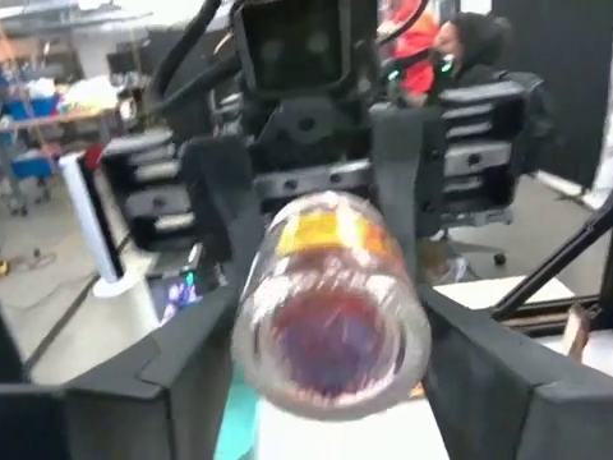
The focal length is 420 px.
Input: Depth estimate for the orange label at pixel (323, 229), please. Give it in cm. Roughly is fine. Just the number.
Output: 9
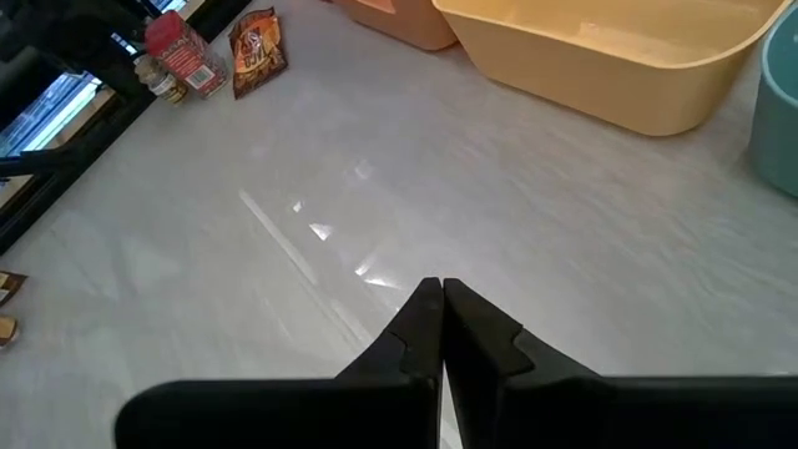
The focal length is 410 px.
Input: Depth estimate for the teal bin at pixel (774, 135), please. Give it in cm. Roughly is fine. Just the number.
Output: 19
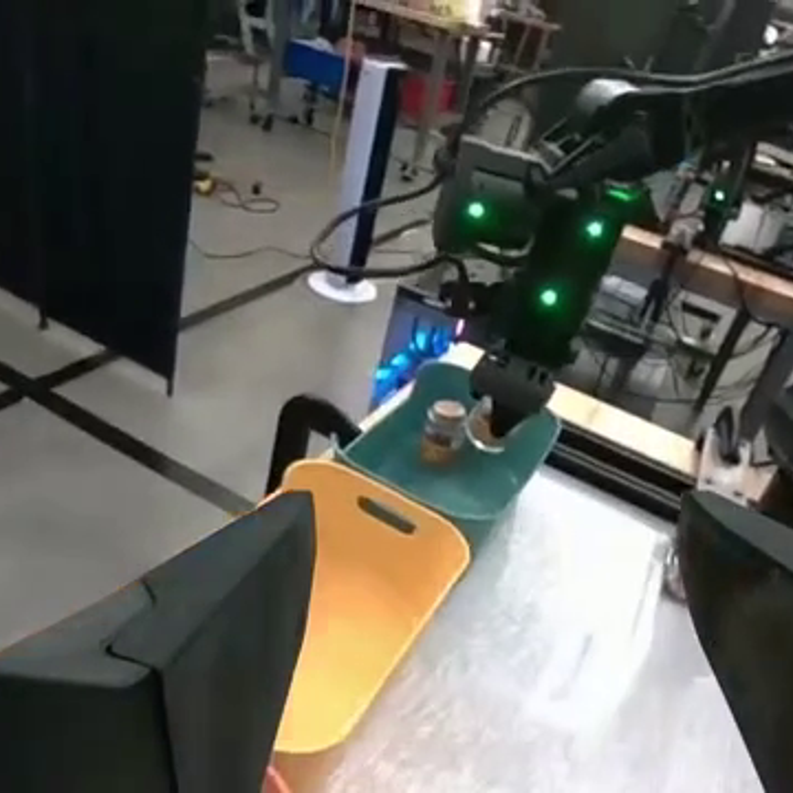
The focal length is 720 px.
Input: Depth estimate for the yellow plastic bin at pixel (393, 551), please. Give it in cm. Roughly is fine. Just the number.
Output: 51
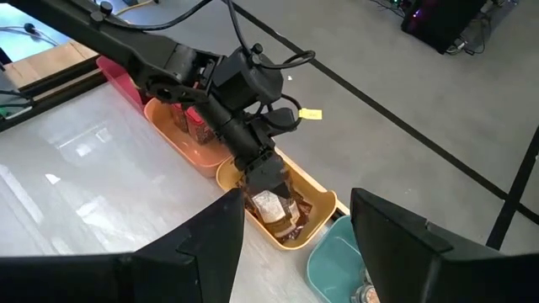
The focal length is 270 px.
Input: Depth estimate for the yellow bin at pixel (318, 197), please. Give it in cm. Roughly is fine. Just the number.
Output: 53
